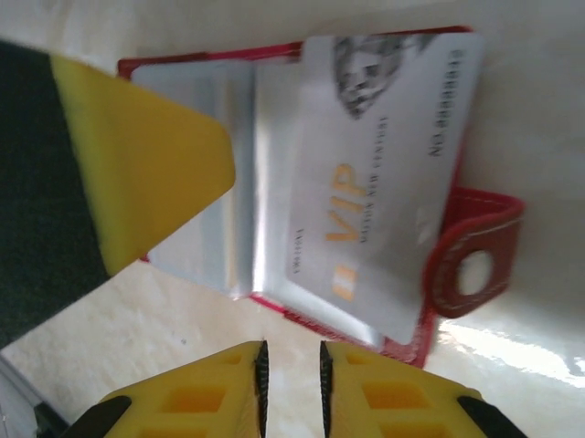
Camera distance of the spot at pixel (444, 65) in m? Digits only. 0.086
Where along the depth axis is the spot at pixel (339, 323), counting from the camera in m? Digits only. 0.135
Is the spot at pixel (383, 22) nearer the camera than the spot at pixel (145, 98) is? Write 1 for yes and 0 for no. 0
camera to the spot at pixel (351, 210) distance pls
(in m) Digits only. 0.113
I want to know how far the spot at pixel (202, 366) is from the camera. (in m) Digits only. 0.076
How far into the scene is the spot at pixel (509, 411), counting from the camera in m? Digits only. 0.109
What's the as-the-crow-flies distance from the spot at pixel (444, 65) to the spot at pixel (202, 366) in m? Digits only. 0.089
